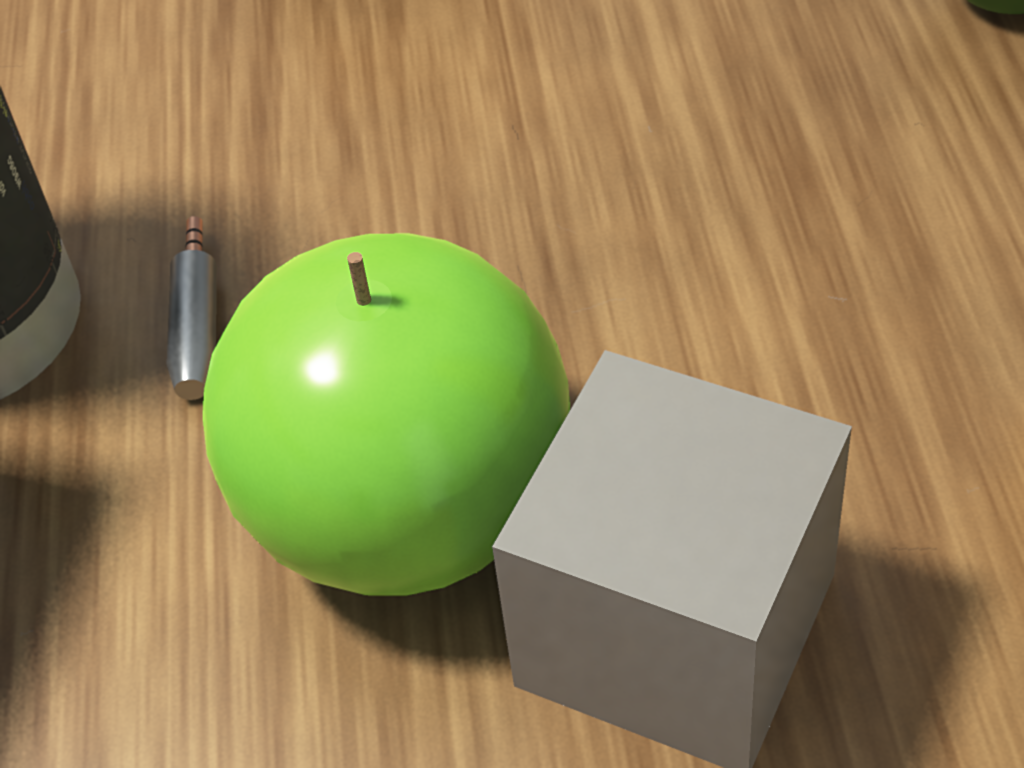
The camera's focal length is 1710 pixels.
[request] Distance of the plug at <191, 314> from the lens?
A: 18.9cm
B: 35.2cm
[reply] B
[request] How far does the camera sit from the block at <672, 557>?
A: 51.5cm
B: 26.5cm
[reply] B
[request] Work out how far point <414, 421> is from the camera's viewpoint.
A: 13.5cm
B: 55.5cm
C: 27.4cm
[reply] C
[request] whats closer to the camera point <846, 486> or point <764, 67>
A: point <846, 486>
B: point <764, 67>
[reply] A
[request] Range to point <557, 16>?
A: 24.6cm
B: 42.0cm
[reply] B
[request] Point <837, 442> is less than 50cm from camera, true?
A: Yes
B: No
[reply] A
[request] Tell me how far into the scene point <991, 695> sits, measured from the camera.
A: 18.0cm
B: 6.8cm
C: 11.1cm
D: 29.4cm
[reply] D
